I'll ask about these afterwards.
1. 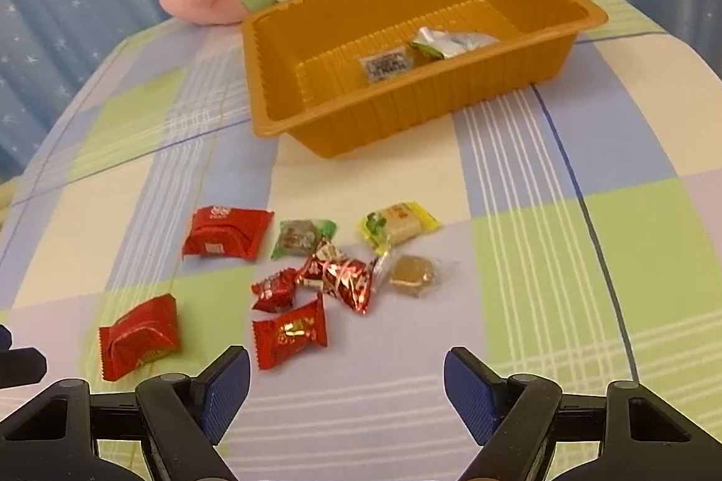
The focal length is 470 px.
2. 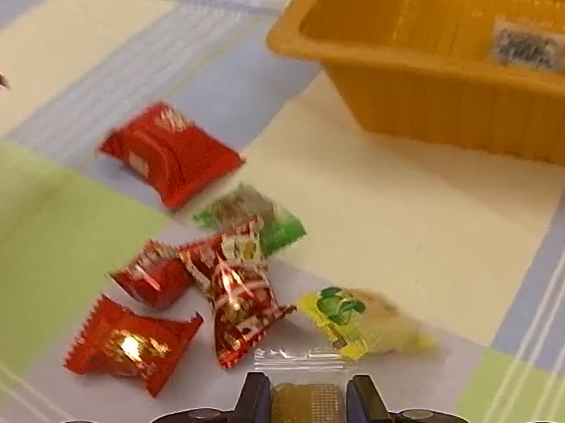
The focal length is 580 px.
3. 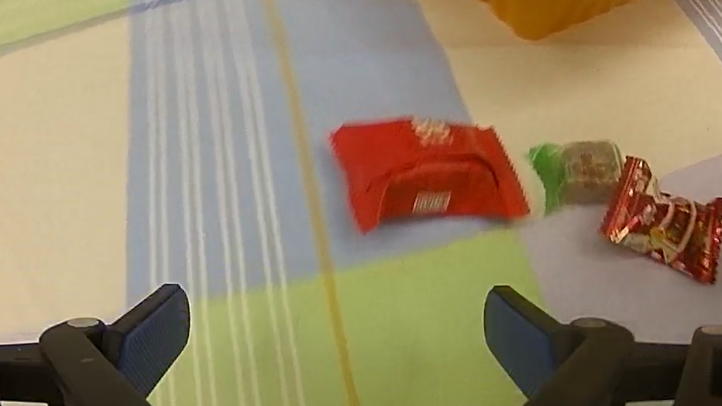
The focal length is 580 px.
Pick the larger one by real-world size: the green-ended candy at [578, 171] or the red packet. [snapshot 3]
The red packet
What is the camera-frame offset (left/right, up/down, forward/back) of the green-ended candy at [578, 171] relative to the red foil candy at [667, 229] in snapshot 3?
Left 30 millimetres / up 21 millimetres / forward 19 millimetres
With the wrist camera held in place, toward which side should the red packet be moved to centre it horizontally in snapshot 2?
Right
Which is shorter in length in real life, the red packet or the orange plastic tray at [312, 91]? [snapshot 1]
The red packet
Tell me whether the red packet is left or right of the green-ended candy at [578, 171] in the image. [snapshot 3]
Left
